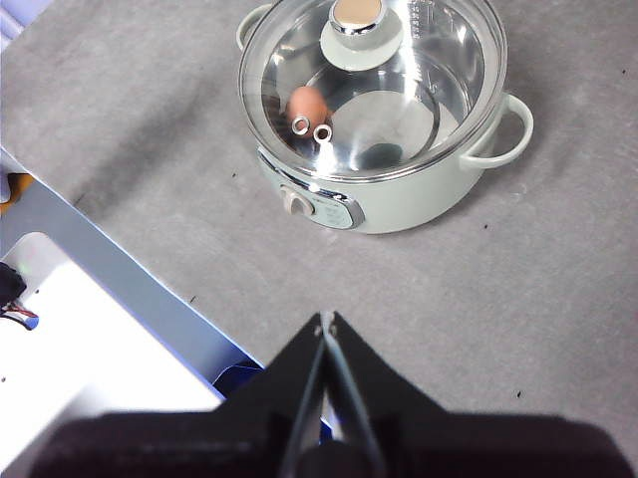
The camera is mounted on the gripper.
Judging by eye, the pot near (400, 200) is 39.8 cm from the camera.
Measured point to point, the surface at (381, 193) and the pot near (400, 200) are 2.5 cm apart.
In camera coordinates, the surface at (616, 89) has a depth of 49.7 cm.
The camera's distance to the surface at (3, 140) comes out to 64.7 cm.
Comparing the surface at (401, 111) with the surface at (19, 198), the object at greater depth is the surface at (19, 198).
